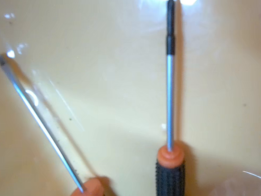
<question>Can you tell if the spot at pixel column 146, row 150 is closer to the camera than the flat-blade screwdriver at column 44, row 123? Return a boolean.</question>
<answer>True</answer>
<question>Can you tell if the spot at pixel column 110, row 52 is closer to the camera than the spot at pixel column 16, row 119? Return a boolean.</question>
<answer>True</answer>
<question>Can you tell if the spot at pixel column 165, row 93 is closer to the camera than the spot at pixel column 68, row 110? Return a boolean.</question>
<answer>True</answer>
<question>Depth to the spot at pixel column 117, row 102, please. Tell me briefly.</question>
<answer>0.083 metres or so.</answer>
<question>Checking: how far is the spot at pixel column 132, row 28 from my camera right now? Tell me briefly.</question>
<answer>I'd say 0.072 metres.</answer>
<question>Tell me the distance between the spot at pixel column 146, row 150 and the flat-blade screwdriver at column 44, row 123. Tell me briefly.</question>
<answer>It's about 0.057 metres.</answer>
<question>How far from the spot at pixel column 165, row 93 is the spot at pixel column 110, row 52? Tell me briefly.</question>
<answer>Around 0.028 metres.</answer>
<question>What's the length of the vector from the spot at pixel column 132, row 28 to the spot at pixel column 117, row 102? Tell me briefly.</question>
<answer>The distance is about 0.030 metres.</answer>
